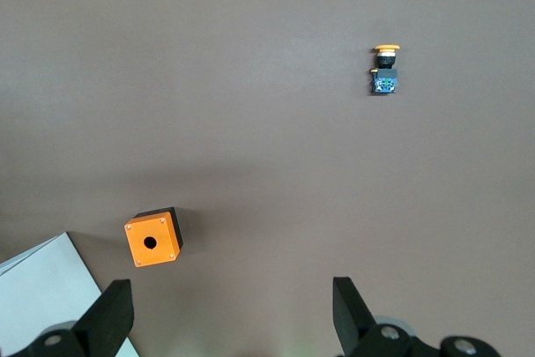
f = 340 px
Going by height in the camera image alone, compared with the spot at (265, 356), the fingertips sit higher.
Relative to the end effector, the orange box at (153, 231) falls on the left.
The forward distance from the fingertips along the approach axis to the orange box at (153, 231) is 0.398 metres.
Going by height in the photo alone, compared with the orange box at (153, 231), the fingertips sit lower.
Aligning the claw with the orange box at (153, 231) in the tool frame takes 0.155 metres left and 0.106 metres down.
